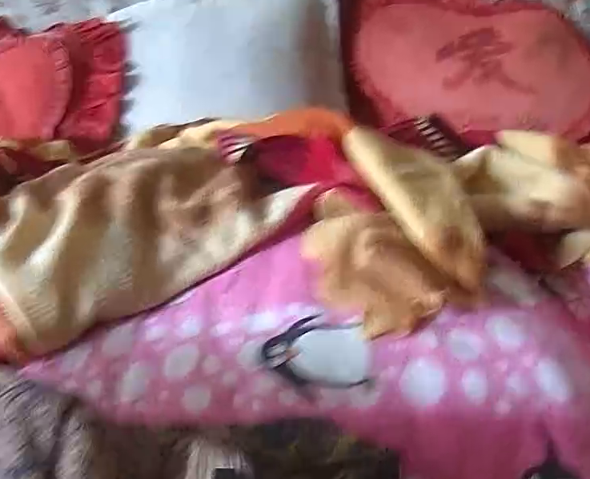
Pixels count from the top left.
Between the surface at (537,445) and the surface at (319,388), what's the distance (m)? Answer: 0.094 meters
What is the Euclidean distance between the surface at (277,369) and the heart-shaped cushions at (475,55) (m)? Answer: 0.542 meters
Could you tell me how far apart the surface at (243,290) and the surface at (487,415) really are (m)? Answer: 0.136 meters
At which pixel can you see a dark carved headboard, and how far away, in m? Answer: not visible
